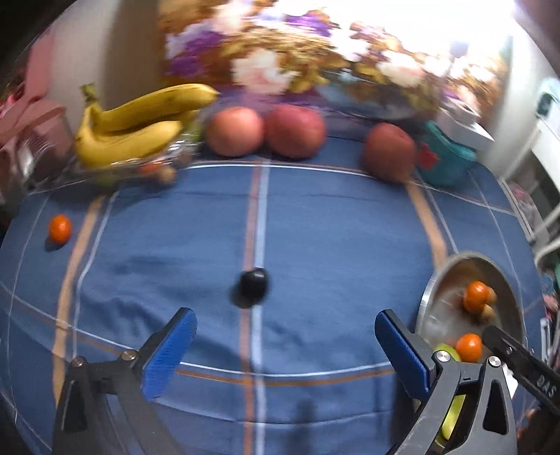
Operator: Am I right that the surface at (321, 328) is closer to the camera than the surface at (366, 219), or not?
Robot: yes
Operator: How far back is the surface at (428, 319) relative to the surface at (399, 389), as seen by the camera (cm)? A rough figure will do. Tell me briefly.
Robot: 3 centimetres behind.
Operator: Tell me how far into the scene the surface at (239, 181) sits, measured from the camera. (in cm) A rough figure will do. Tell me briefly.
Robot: It's 23 centimetres away.
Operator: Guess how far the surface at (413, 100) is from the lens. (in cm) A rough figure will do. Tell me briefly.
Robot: I'd say 23 centimetres.
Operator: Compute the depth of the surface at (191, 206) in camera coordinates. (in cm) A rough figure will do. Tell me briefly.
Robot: 21 centimetres.
